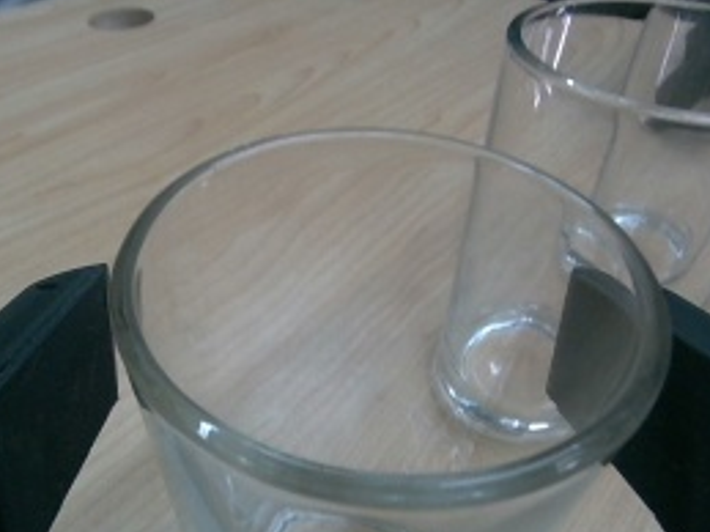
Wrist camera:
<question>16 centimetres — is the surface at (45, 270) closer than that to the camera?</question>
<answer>no</answer>
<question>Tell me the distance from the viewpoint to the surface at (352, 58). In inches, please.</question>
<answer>15.0 inches or so.</answer>
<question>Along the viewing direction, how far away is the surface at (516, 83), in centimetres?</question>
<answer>I'd say 12.4 centimetres.</answer>
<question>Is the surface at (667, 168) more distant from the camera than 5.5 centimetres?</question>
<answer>yes</answer>
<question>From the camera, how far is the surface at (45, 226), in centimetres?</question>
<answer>It's 24.0 centimetres away.</answer>
